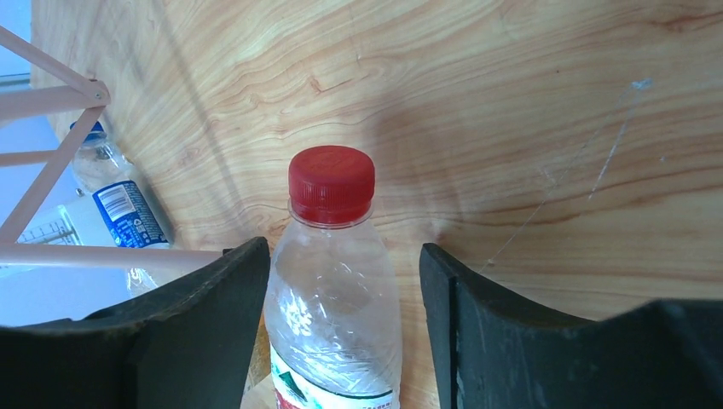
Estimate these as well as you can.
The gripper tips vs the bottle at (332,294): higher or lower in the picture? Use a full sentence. The gripper tips are higher in the picture.
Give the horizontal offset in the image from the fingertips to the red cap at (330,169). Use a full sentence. Relative to the jaws, the side-to-side position of the red cap at (330,169) is 0.3 cm to the left.
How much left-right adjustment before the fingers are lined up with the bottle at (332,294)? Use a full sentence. The side-to-side move that centers the gripper on the bottle at (332,294) is 0.3 cm to the left.
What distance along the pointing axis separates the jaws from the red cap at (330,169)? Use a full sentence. The forward distance from the fingertips along the gripper's axis to the red cap at (330,169) is 0.6 cm.
